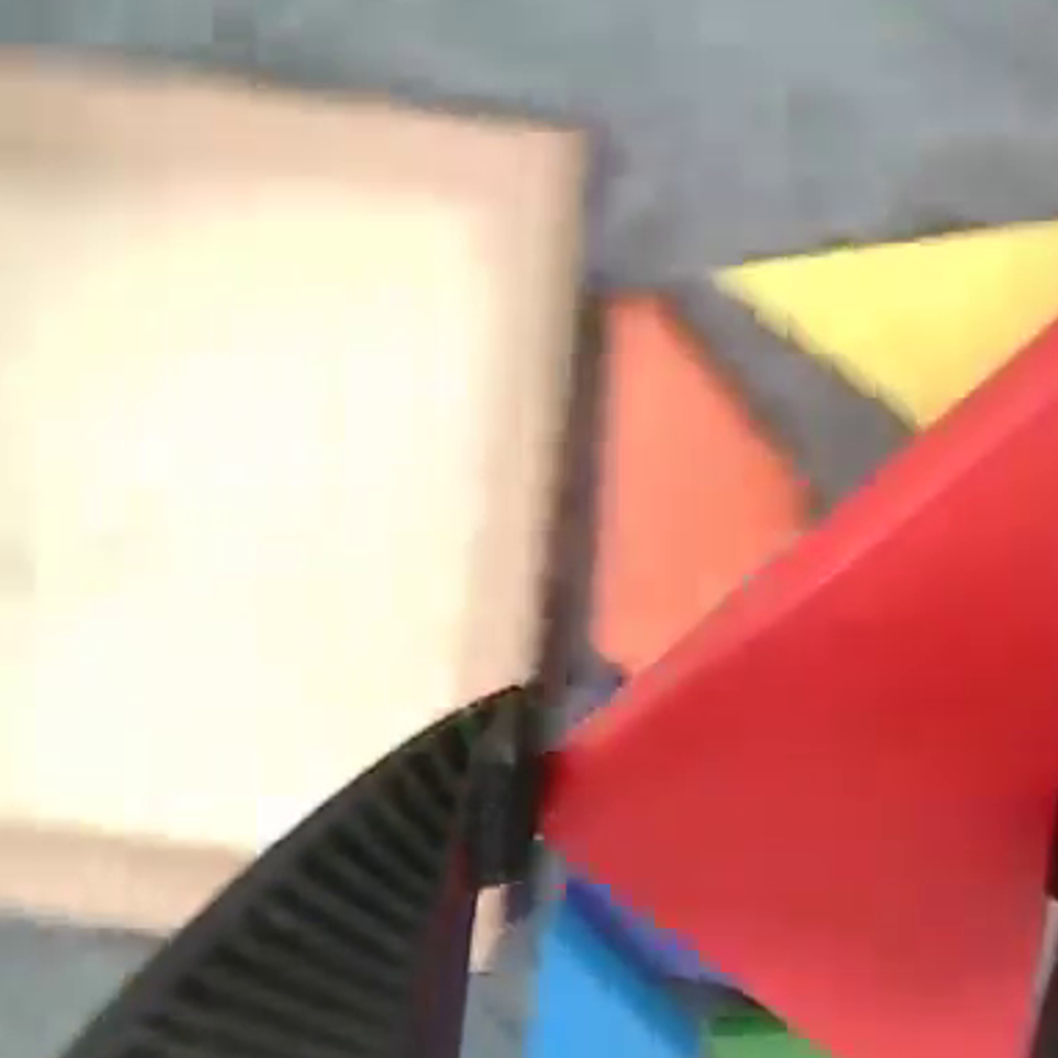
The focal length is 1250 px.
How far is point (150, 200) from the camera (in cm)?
17.1
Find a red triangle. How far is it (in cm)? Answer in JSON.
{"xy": [824, 791], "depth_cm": 11.8}
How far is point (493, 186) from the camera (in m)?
0.166
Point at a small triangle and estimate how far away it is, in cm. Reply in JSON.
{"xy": [609, 1034], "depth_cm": 19.1}
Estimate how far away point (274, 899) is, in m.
0.095
